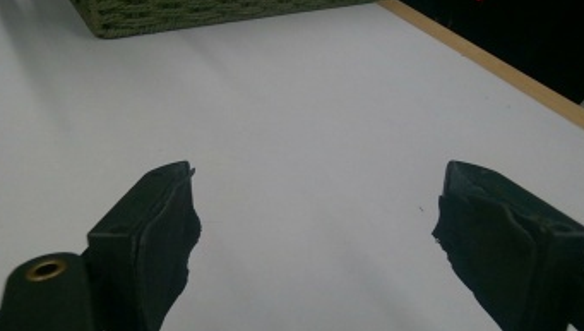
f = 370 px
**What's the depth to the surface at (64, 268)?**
about 6.3 cm

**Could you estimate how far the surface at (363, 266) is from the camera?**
about 20.0 cm

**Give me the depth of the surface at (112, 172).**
about 21.0 cm

